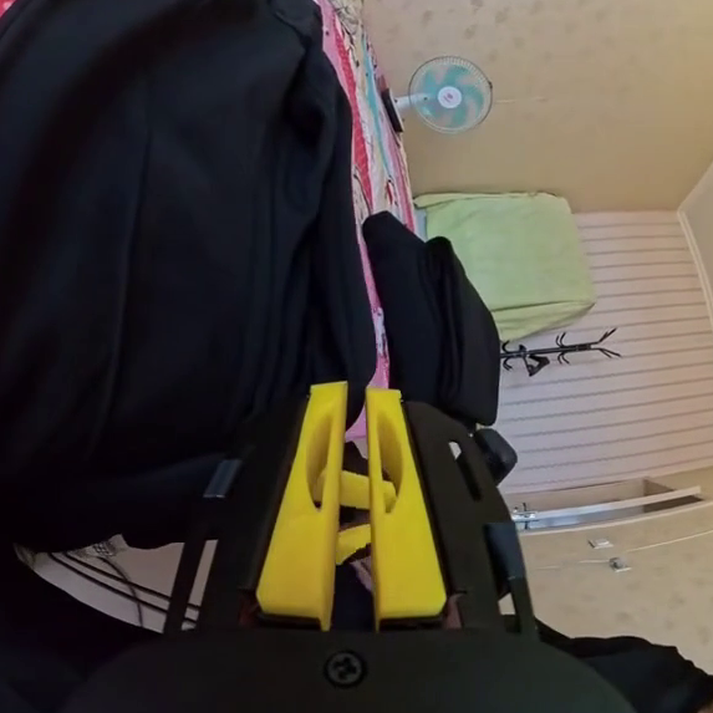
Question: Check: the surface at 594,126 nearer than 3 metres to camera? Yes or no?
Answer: Yes.

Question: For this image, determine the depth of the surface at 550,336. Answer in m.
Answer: About 2.265 metres.

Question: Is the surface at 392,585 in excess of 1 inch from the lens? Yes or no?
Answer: Yes.

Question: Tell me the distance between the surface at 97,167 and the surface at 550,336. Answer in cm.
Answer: About 260.7 centimetres.

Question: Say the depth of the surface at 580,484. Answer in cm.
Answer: About 212.4 centimetres.

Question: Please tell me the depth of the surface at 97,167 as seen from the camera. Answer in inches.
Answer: About 4.3 inches.

